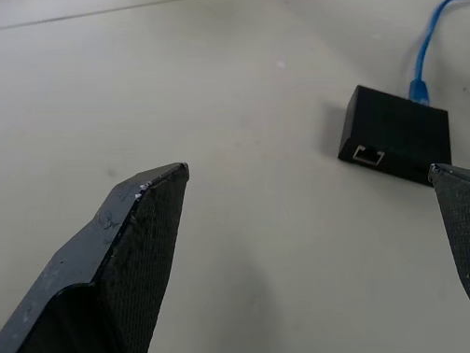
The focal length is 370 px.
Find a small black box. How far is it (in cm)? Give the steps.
Location: (394, 135)
Endpoints: (345, 121), (450, 152)
Span in pixels = √((450 − 345)² + (152 − 121)²) = 109 px
Actual span ≈ 5.2 cm
Depth = focal length × actual span ÷ span in pixels = 370 × 5.2 ÷ 109 = 17.7 cm
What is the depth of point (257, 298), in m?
0.12
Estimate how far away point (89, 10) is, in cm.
21.7
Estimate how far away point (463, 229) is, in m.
0.09
